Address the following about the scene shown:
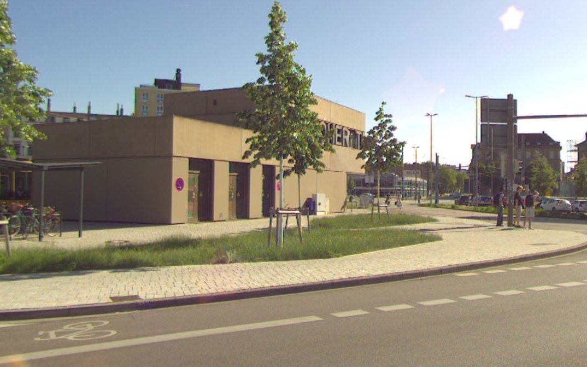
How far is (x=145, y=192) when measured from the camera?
79.8 ft

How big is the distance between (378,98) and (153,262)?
17157mm

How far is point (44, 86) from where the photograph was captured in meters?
12.1

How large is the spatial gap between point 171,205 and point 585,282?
18569mm

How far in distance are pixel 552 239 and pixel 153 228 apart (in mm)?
14054

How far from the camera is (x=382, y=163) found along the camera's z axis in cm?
2613

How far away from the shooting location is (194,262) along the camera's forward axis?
429 inches

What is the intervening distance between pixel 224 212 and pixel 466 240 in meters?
14.7

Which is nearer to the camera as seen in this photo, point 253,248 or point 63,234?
point 253,248

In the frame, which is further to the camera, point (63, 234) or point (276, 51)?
point (63, 234)

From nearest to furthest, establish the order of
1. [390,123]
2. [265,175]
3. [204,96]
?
1. [390,123]
2. [265,175]
3. [204,96]

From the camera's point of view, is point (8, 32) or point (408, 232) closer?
point (8, 32)

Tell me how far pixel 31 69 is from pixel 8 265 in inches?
158

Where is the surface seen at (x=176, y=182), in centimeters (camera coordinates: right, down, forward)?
(-508, -4, 2412)

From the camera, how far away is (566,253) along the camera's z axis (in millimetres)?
12148

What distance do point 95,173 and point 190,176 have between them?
14.4ft

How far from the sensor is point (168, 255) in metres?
12.3

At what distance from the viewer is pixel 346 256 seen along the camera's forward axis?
11.6 meters

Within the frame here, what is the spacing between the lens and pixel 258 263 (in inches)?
416

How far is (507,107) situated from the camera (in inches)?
996

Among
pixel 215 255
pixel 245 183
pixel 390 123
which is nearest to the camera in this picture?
pixel 215 255

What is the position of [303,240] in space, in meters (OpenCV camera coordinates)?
(0.24, 1.27, 12.52)

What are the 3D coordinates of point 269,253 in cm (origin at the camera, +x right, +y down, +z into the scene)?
(-51, 149, 1213)
